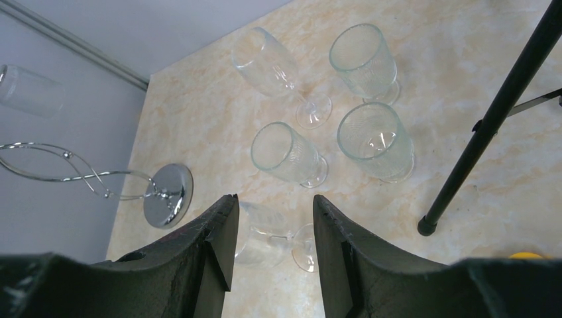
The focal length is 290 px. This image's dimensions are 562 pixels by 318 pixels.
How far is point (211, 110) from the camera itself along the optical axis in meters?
0.663

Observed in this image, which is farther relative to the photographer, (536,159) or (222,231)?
(536,159)

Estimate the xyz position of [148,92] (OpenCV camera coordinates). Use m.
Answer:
(-0.409, -0.211, 0.875)

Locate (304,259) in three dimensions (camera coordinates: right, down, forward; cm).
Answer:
(3.4, 14.3, 41.6)

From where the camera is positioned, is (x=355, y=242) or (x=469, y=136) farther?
(x=469, y=136)

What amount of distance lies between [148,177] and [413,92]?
59.2cm

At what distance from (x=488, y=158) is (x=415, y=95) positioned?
0.127 metres

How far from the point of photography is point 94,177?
2.533ft

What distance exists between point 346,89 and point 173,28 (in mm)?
510

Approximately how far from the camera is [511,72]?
18.8cm

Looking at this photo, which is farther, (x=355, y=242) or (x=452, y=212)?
(x=452, y=212)

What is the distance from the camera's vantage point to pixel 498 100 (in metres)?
0.202

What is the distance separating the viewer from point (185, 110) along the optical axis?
2.374 ft

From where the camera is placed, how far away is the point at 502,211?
1.007 ft

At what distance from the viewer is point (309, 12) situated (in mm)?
584

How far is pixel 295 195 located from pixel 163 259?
396 mm

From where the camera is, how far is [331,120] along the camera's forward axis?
1.540 feet

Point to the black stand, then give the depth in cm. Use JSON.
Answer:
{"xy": [490, 126], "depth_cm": 21.5}
